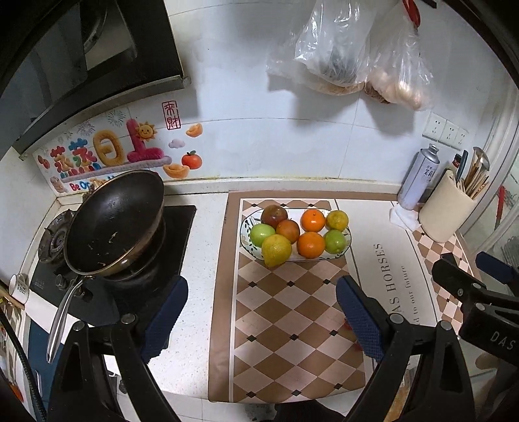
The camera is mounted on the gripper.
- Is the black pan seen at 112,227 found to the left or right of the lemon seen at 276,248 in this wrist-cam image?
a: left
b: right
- a
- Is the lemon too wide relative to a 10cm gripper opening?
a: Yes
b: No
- b
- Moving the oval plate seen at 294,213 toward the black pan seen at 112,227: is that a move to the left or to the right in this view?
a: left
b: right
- a
